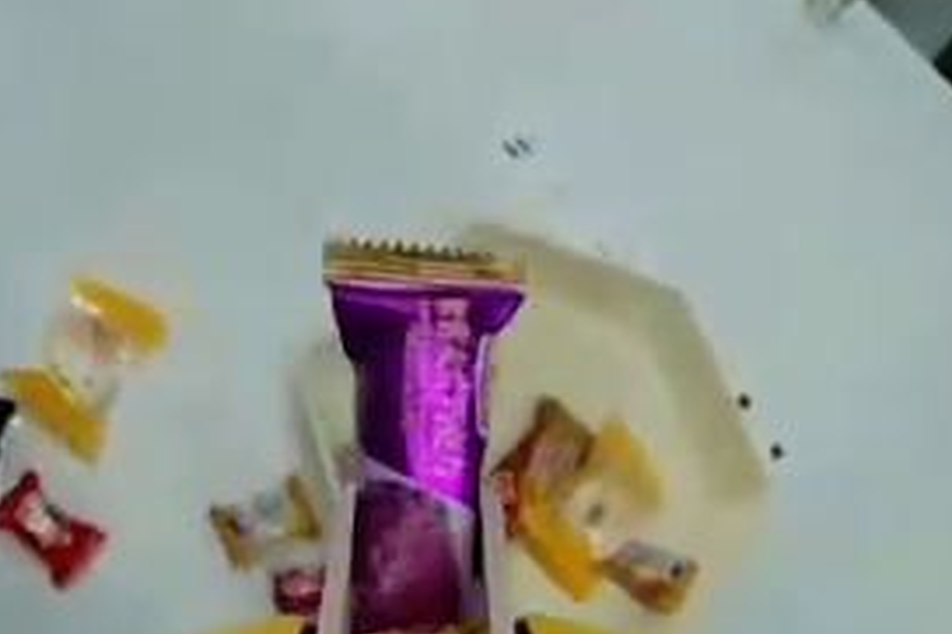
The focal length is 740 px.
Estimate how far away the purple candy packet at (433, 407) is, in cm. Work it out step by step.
Real size ~ 7.1 cm
Edges: (422, 247), (449, 624)
Size in the image = sqrt((449 - 422)**2 + (624 - 247)**2) = 378 px
Depth = focal length * real size / size in the image = 740 * 7.1 / 378 = 13.9 cm
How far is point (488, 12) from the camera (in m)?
0.507
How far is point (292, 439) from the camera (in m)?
0.312
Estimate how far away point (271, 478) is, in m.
0.301
